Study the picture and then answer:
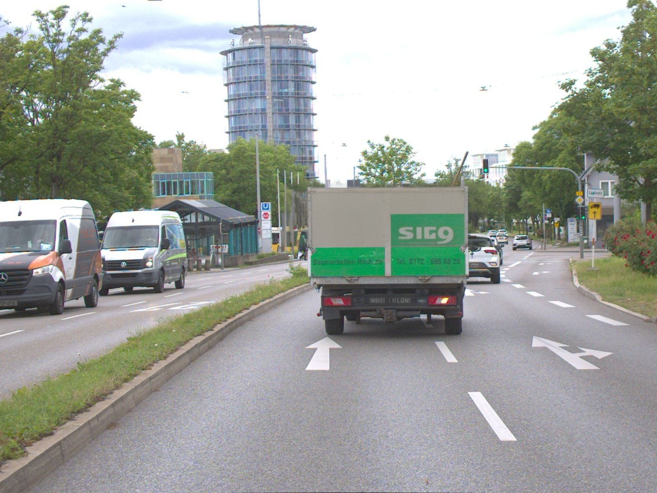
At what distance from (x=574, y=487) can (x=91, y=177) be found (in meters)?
72.8

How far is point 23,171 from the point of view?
80142 millimetres

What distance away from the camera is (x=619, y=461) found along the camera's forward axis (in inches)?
366

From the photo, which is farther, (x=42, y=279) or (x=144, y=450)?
(x=42, y=279)

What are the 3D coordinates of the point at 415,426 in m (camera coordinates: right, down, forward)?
(0.68, 1.39, 10.90)

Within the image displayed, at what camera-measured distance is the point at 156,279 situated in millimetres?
42756

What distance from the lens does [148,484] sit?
8.52m

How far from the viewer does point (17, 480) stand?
7.82m

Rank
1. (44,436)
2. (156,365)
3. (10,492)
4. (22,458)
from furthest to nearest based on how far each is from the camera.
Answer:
(156,365) > (44,436) > (22,458) > (10,492)

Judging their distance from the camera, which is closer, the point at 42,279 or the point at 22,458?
the point at 22,458

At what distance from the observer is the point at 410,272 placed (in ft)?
60.9

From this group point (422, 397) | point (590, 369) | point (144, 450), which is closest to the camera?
point (144, 450)

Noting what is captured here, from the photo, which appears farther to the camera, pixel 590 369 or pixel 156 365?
pixel 590 369

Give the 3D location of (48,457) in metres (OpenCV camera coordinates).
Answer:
(-1.72, 1.29, 8.70)

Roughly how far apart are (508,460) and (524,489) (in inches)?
45.4

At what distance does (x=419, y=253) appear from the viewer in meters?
18.6

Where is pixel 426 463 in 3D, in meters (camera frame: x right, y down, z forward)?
(0.65, 1.43, 9.33)

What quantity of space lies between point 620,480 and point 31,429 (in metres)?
3.90

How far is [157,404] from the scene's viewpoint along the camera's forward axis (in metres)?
12.5

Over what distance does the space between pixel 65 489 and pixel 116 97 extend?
69.9 metres

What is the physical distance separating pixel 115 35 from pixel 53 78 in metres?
5.28

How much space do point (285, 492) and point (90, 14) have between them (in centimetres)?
6839

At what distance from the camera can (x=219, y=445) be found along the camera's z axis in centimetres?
1002
